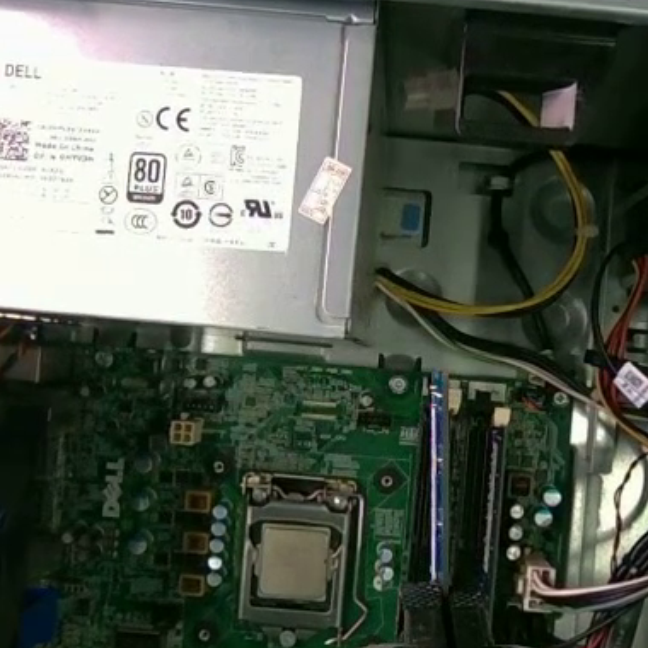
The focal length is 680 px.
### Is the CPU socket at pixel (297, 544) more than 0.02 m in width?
Yep

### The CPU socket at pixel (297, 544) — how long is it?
0.067 m

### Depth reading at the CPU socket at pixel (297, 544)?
0.294 m

